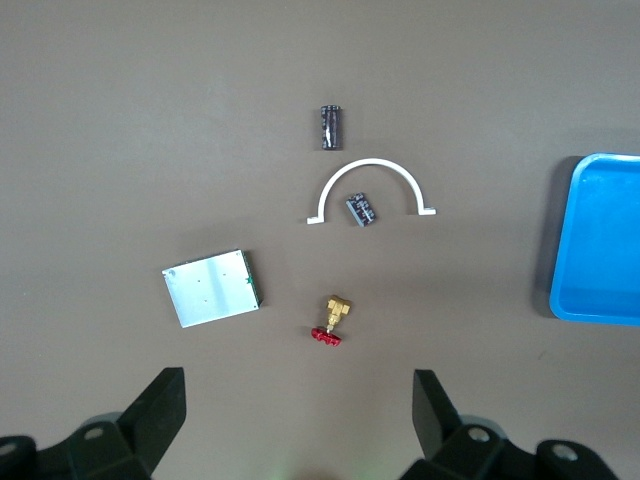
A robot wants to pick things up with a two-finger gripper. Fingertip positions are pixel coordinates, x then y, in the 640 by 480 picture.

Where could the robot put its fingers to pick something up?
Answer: [[347, 216], [373, 201]]

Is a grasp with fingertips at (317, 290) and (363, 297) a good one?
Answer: No

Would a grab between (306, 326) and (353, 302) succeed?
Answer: Yes

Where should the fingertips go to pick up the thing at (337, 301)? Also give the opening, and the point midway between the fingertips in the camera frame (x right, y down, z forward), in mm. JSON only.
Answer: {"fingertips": [[321, 314], [344, 321]], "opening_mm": 39, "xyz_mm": [16, 121, 643]}

